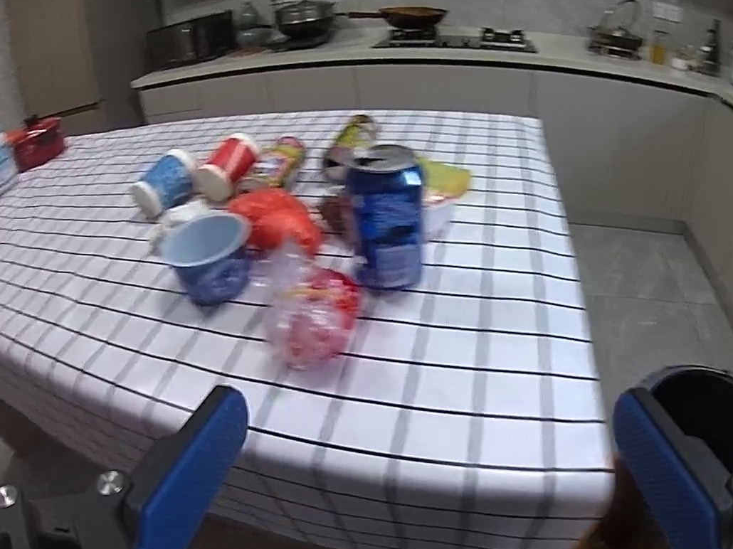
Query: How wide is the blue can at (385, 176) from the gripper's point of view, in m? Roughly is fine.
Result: Roughly 0.05 m
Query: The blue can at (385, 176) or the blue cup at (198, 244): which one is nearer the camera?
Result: The blue can
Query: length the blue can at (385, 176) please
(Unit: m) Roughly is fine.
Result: Roughly 0.11 m
